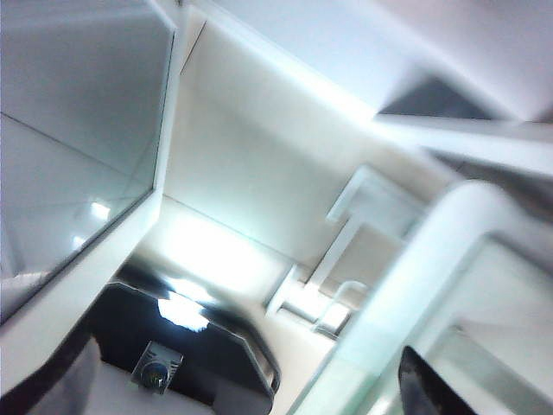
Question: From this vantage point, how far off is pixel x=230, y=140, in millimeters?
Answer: That's 486 mm.

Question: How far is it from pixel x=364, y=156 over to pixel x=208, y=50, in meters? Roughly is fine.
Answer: The distance is about 0.23 m.

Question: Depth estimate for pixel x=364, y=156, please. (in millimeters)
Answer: Pixel x=364, y=156 sits about 510 mm away.

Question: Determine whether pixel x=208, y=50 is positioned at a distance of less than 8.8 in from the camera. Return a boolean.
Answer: false

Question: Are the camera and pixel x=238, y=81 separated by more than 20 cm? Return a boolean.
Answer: true

